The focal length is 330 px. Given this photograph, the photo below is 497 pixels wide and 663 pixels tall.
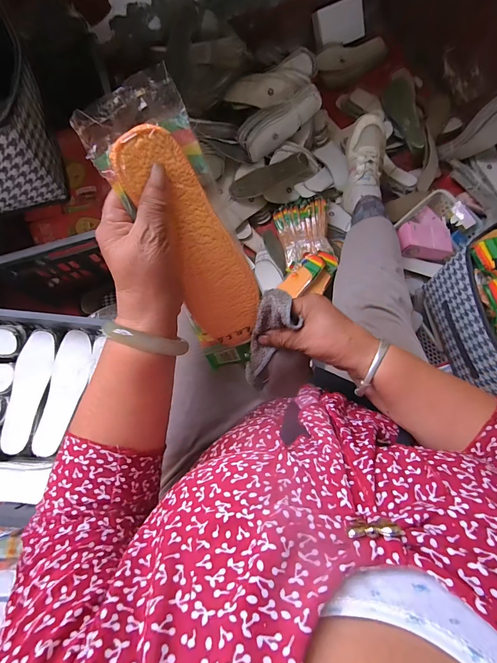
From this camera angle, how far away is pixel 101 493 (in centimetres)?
26.5

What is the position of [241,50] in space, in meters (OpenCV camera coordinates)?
(-0.018, -0.725, 0.841)

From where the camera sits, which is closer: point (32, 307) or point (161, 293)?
point (161, 293)

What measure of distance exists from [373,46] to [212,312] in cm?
118.0

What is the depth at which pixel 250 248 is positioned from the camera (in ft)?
2.920

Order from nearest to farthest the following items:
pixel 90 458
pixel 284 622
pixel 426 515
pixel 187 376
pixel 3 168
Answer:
pixel 284 622
pixel 426 515
pixel 90 458
pixel 187 376
pixel 3 168

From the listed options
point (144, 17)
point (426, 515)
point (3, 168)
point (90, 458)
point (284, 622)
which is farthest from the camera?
point (144, 17)

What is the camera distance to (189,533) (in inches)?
8.30

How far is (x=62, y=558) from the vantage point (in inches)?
8.84

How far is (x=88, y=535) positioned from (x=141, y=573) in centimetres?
6.8

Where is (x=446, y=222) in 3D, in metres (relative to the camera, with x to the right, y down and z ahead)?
(0.520, -0.285, 0.855)

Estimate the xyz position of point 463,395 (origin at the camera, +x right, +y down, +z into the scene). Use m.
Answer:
(0.203, 0.060, 0.308)

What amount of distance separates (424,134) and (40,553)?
1.180 m

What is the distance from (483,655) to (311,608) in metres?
0.071

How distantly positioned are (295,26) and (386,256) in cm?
88.9

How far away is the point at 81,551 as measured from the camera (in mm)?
229

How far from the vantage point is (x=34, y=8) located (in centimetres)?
69.5

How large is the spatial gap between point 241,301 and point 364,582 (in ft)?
0.789

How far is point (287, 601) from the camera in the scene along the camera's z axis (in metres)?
0.163

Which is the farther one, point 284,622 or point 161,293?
point 161,293

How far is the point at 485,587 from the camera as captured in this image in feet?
0.500

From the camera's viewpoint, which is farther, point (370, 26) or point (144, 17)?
point (370, 26)

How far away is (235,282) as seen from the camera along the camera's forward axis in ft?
1.057
